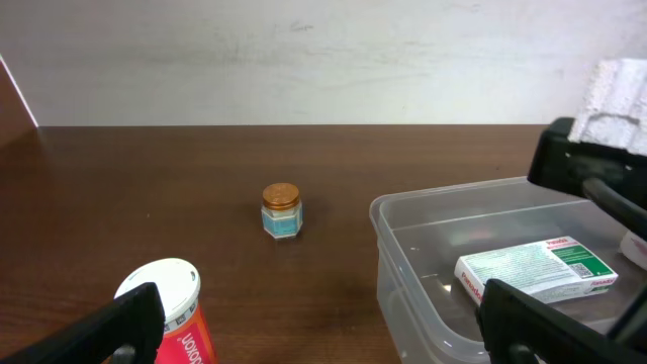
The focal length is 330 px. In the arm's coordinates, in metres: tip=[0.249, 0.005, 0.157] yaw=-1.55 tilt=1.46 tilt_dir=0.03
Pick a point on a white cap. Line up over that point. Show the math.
White cap: pixel (169, 272)
Going straight down, the gripper lands: below the image
Offset right in the image ≈ -0.077 m
Offset up in the image ≈ 0.051 m
Image right, in the arm's axes = (cos(yaw), sin(yaw)) = (cos(-1.55), sin(-1.55)) = (0.021, -1.000)
Image up, in the arm's axes = (-sin(yaw), cos(yaw)) = (1.000, 0.021)
Move = offset right × image right + offset up × image up = -0.077 × (0.021, -1.000) + 0.051 × (1.000, 0.021) = (0.049, 0.078) m
New position = tip + move = (0.249, 0.005) + (0.049, 0.078) = (0.298, 0.083) m
Length of the move = √(0.049² + 0.078²) = 0.092 m
Lined up before moving (within 0.02 m)? 0.092 ≥ 0.02, so no
